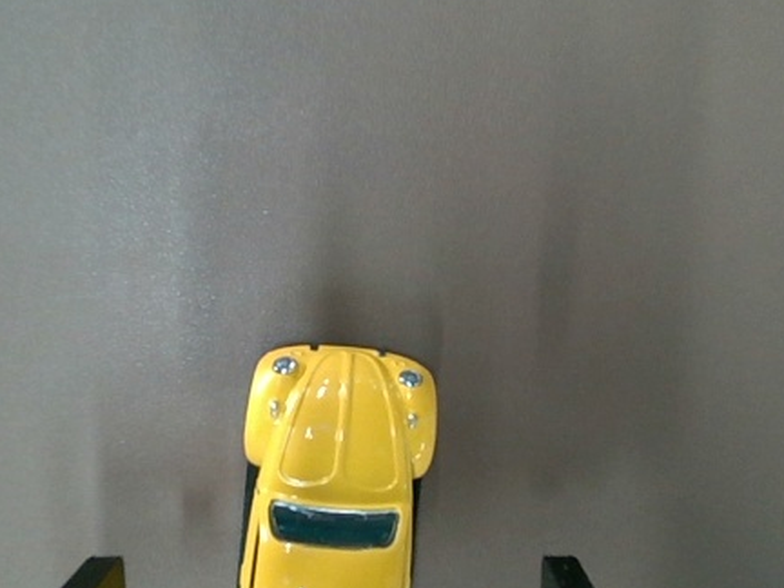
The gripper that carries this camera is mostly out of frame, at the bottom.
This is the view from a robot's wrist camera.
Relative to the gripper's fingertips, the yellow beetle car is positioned 0.0 cm left, 1.1 cm up and 0.9 cm back.
